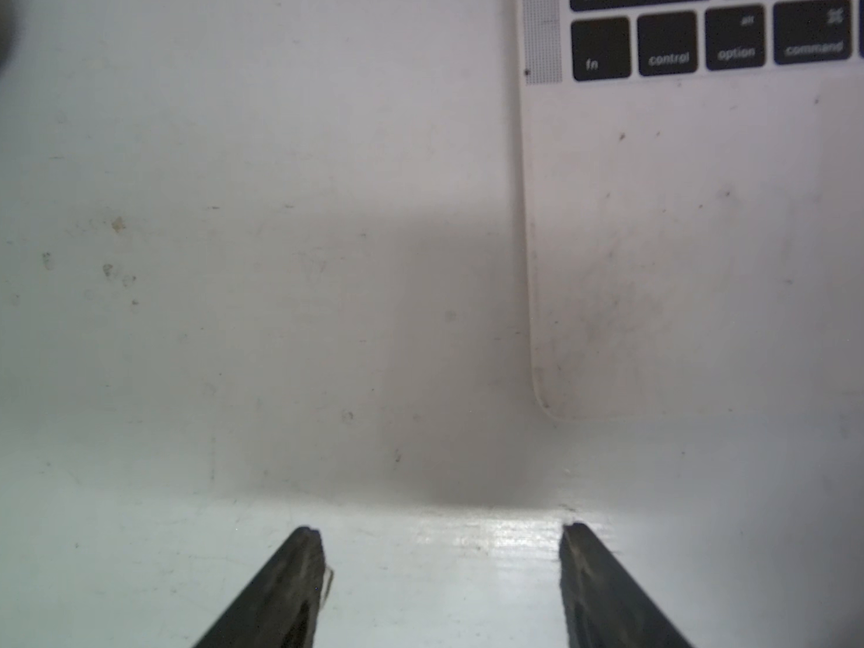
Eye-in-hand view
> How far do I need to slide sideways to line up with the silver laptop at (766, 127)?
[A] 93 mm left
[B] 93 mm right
[B] 93 mm right
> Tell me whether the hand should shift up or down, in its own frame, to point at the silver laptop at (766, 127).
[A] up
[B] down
[A] up
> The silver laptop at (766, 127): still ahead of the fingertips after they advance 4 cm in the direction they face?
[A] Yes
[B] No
[A] Yes
